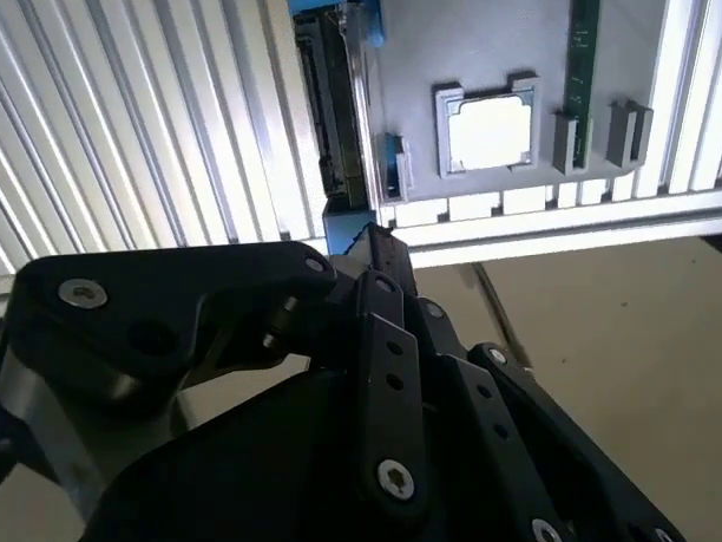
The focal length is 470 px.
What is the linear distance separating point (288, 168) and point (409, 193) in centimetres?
8.7

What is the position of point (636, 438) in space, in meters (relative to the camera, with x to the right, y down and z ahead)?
(0.958, 0.583, 1.602)

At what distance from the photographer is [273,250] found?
10.9 centimetres

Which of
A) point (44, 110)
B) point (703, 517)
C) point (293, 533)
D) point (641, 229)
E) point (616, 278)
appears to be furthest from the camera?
point (703, 517)

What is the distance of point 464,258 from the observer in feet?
1.18

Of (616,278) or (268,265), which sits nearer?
(268,265)

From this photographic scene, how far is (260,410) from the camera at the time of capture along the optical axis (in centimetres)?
7.6

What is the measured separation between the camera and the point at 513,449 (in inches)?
3.16

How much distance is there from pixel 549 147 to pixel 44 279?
0.993ft

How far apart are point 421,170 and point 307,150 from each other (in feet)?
0.26

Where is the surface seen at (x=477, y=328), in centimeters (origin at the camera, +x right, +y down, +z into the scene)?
(34.7, 17.3, 139.5)

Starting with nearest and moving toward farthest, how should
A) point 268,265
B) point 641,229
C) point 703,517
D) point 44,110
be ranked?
point 268,265 < point 44,110 < point 641,229 < point 703,517

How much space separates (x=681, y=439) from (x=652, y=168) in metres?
1.70

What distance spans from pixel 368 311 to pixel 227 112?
0.820 feet

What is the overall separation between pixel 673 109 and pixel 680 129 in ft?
0.05

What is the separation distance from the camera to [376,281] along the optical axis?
0.397 ft

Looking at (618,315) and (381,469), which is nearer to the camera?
(381,469)

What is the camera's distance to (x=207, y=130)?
12.44 inches

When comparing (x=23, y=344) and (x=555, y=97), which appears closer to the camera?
(x=23, y=344)

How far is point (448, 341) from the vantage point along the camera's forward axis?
116mm

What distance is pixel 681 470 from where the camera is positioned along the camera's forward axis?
1.68 metres

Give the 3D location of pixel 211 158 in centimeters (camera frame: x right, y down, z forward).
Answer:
(-10.4, -7.8, 32.7)

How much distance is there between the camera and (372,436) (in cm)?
7.0
